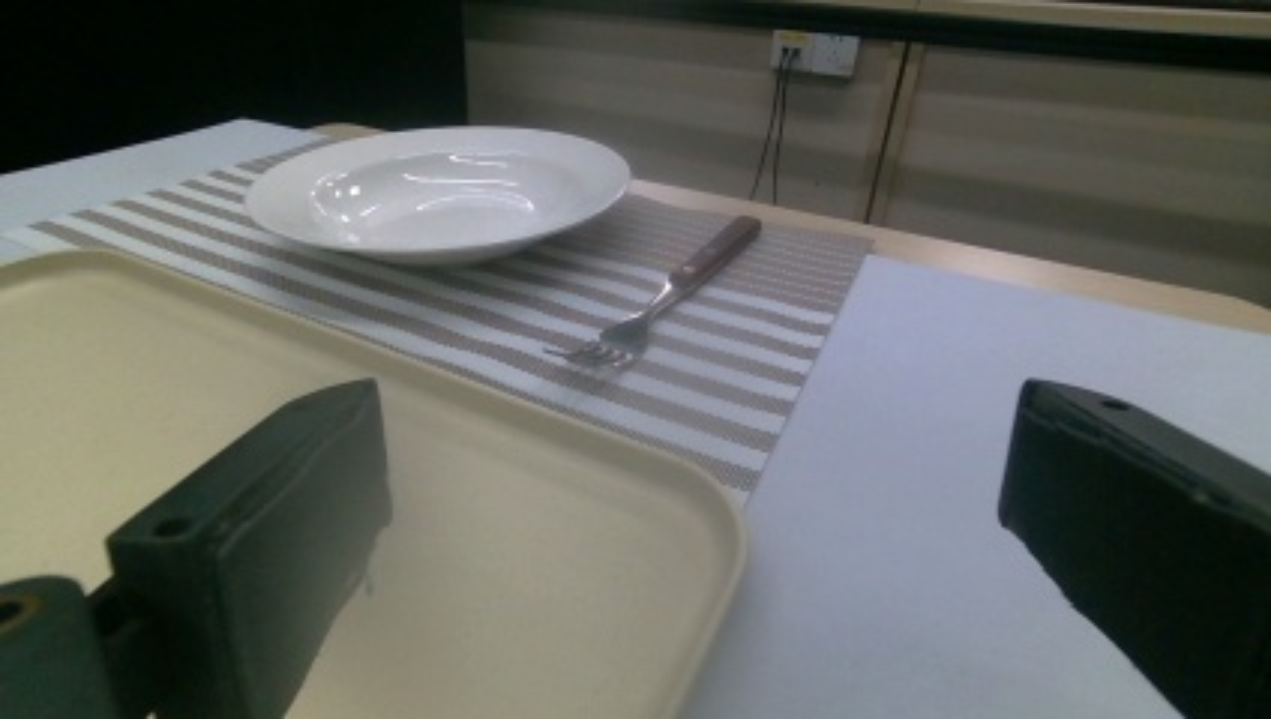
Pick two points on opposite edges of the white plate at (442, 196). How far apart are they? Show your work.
Real span ≈ 20.0 cm
Edges: (250, 194), (622, 194)
Apparent span = 622 − 250 = 372 px
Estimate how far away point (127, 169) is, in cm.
47.5
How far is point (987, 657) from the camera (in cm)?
16.8
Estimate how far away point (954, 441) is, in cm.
24.2
